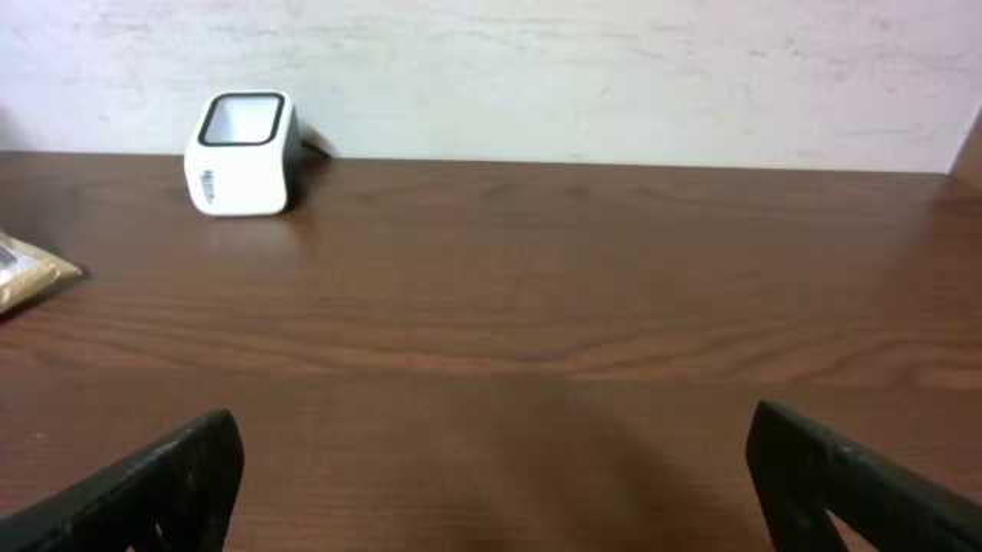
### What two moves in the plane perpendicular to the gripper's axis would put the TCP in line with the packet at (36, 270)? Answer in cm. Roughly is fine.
left: 33cm, then down: 8cm

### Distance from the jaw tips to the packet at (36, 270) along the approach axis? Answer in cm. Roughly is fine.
about 25cm

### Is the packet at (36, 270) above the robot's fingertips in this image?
yes

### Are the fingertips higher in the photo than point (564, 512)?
yes

